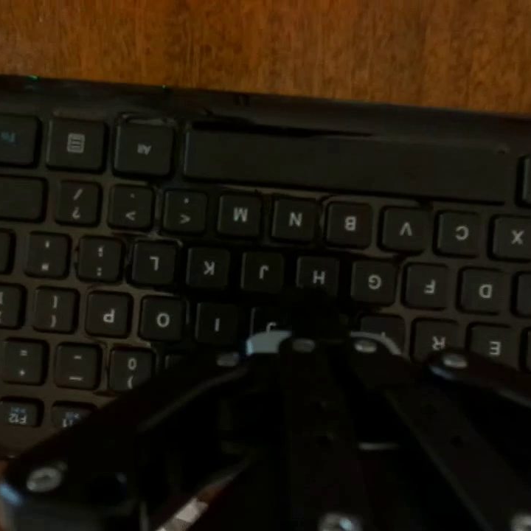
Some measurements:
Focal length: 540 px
What gripper opening do I need for the long space bar seen at (x=320, y=163) in centimeters? Reply in plain English.
roughly 1.8 cm

Could you estimate how far the black keyboard seen at (x=12, y=237) is from the camera in centimeters? Reply in plain English.
18.9 cm, roughly.

Length of the long space bar seen at (x=320, y=163) (longest side) in centimeters? Reply in plain English.
That's around 11.4 cm.

Please report the distance between the lens and the long space bar seen at (x=320, y=163). I need it in centimeters. Reply in plain English.
About 18.6 cm.

